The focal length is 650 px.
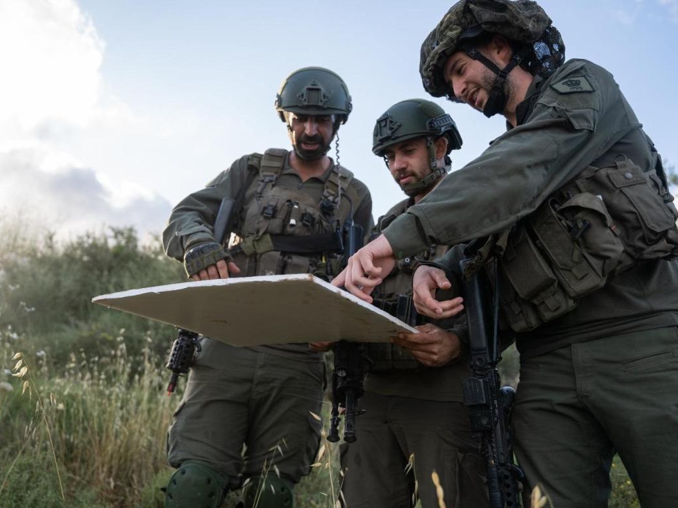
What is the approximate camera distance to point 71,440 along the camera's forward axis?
522 centimetres

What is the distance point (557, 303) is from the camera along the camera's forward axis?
2296mm

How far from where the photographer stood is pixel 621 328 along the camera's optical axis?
227 cm

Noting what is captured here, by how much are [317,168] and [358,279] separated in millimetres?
2076

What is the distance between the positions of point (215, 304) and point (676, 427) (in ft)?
5.15

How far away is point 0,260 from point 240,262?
8.87m

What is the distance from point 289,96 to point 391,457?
91.1 inches

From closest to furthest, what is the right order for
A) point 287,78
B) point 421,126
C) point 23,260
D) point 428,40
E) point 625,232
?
point 625,232, point 428,40, point 421,126, point 287,78, point 23,260

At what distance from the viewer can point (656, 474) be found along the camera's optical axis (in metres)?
2.13

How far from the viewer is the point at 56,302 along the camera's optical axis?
10212 millimetres

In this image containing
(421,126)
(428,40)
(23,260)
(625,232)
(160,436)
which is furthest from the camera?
(23,260)

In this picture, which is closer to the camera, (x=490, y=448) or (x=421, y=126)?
(x=490, y=448)

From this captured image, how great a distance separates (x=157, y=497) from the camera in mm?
4728

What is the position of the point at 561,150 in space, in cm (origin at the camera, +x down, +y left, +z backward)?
(-36, -77, -224)

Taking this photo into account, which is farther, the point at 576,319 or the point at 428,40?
the point at 428,40

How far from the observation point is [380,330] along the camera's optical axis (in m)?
2.47

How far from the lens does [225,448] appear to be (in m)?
3.53

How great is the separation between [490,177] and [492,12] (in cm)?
84

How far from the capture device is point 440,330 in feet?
9.12

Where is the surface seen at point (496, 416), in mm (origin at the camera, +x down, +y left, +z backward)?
(614, -597, -2456)

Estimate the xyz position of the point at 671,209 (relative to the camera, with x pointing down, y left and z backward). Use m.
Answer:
(-0.16, -1.17, -2.29)

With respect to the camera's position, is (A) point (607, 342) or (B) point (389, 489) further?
(B) point (389, 489)

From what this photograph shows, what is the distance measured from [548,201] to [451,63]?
2.68 ft
